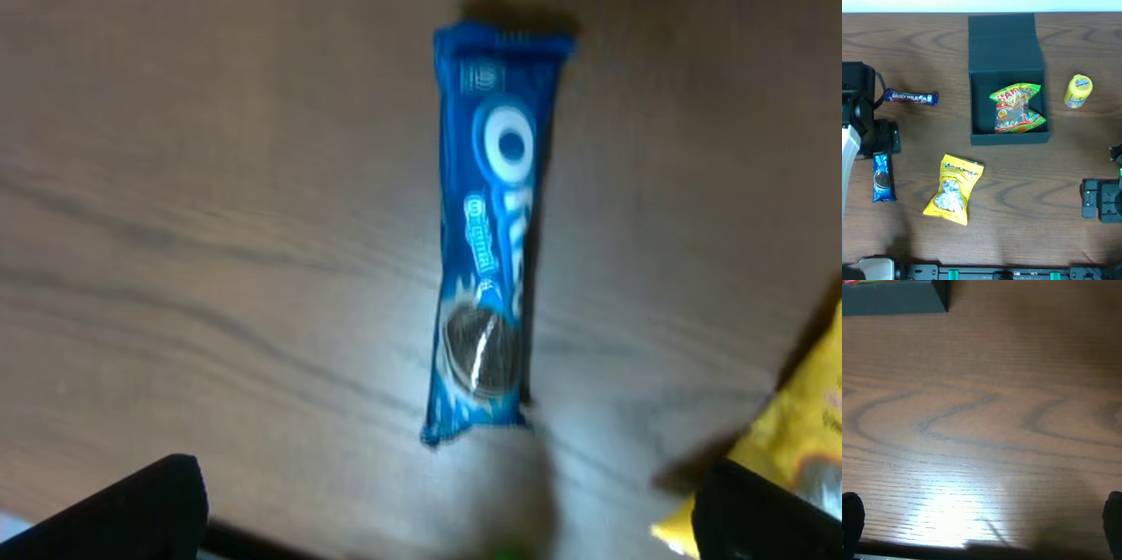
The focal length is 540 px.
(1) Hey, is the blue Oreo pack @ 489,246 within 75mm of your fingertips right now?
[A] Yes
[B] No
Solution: [B]
